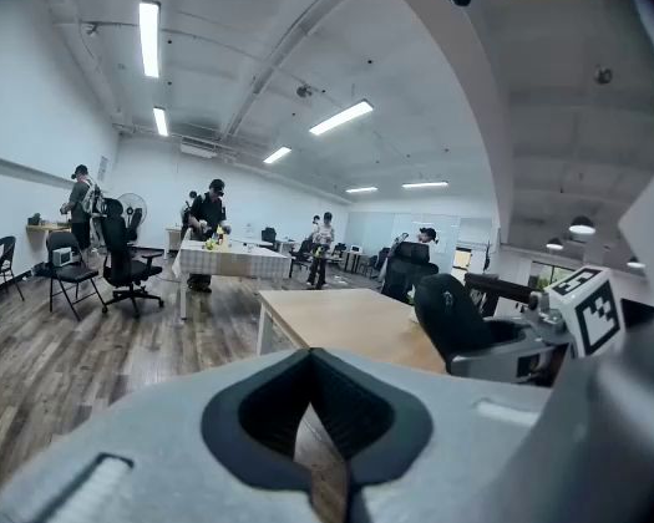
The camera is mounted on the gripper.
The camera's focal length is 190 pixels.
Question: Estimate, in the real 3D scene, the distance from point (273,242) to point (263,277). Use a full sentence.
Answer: The segment joining point (273,242) and point (263,277) has a length of 12.9 feet.

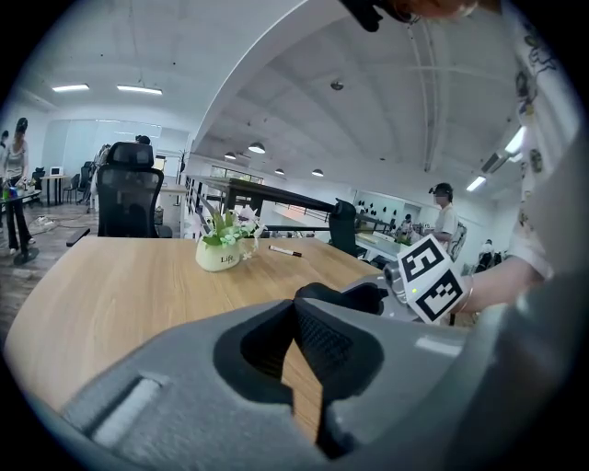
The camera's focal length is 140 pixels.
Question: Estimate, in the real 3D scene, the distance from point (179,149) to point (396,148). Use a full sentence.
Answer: The segment joining point (179,149) and point (396,148) has a length of 23.3 feet.

